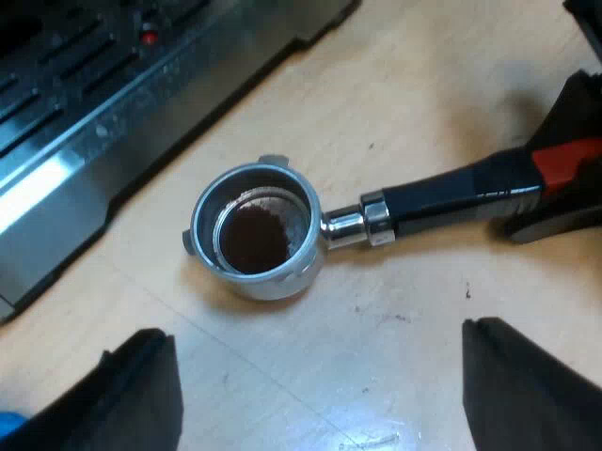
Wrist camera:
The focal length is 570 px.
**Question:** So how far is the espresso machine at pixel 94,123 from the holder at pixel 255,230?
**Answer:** Approximately 8.9 cm

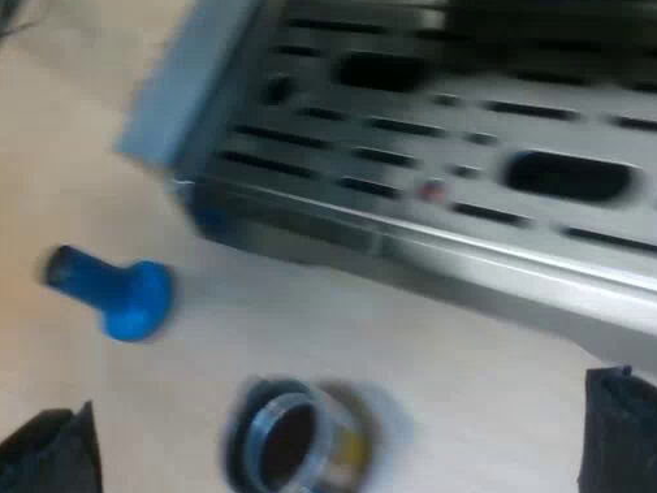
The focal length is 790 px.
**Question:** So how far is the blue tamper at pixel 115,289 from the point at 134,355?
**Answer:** Approximately 4.5 cm

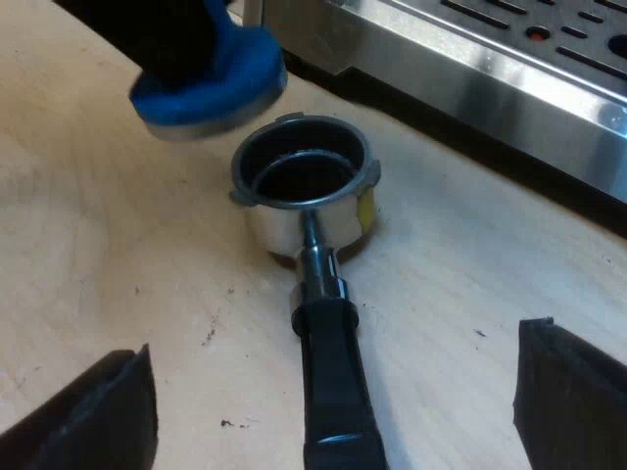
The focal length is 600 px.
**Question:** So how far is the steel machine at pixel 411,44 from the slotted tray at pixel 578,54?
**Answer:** Approximately 7.2 cm

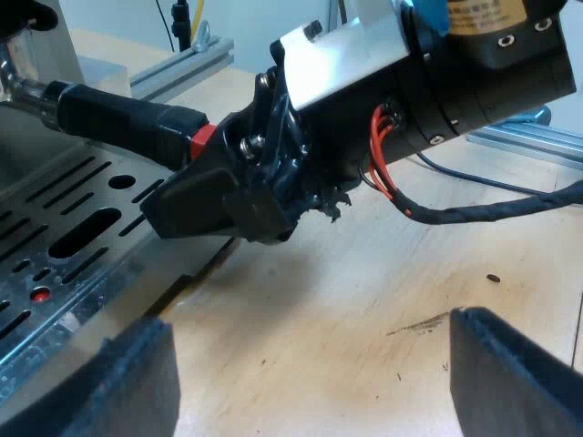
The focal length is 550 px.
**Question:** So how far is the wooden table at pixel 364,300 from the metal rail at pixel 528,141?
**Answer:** Approximately 28.7 cm

